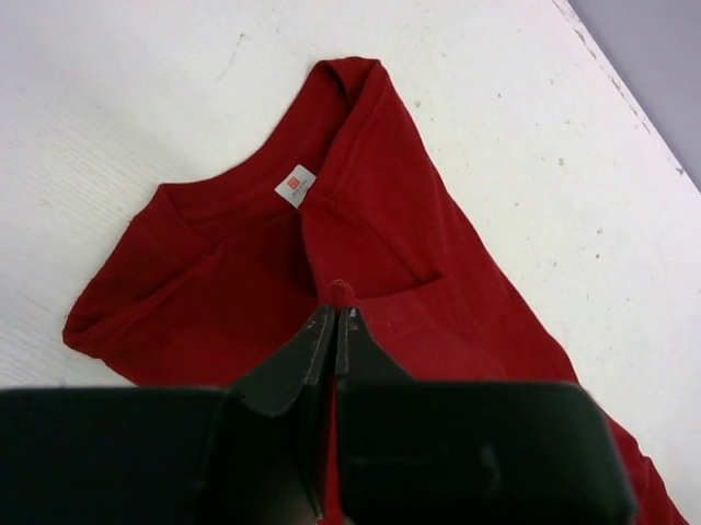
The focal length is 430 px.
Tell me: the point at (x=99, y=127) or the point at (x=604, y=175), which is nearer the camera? point at (x=99, y=127)
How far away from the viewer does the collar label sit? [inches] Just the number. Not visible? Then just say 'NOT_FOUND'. 11.2
